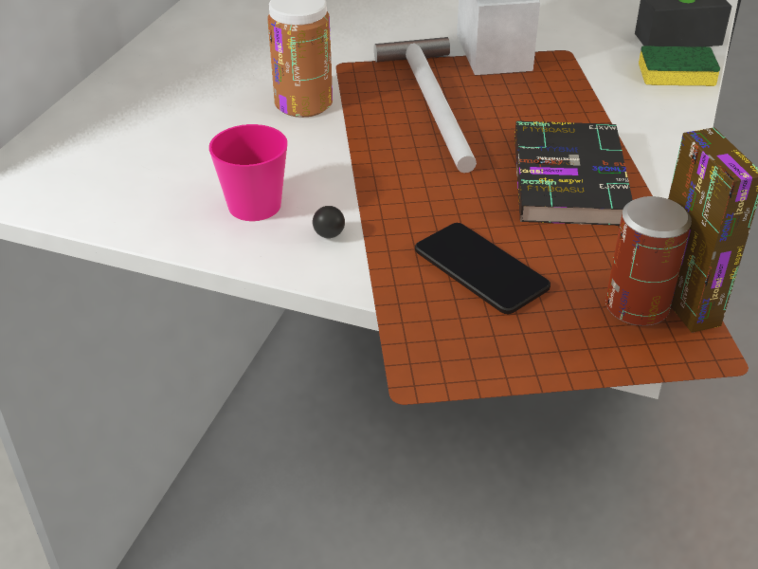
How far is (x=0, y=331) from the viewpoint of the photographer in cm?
136.6

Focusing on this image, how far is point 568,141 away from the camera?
4.077ft

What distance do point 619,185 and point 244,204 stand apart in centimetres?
44.2

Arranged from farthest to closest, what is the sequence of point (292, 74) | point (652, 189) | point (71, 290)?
1. point (71, 290)
2. point (292, 74)
3. point (652, 189)

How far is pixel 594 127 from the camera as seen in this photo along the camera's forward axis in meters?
1.268

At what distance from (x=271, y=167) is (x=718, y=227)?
483mm

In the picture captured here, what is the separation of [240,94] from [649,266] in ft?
2.214

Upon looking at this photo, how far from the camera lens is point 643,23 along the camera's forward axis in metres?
1.480

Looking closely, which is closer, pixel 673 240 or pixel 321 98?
pixel 673 240

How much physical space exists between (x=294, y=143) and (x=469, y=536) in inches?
37.75

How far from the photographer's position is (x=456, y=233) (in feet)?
3.686

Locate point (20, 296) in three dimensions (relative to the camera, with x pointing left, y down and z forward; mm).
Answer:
(506, 17, 1391)

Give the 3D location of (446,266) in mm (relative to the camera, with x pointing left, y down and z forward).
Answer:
(-74, -20, 1079)

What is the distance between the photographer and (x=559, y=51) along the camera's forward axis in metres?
1.480

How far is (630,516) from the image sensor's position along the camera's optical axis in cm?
194.3

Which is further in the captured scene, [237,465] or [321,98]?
[237,465]

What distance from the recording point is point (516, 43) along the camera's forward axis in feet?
4.586
